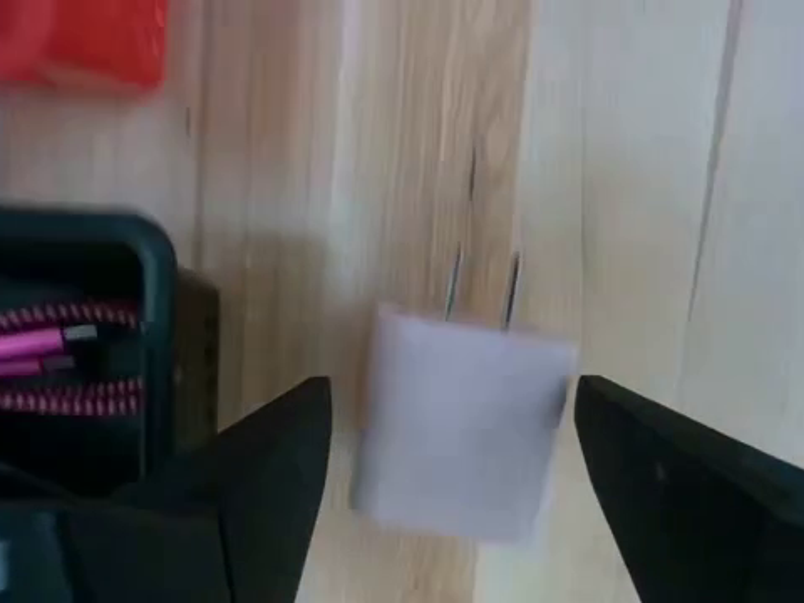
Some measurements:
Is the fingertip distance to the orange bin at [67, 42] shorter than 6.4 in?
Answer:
yes
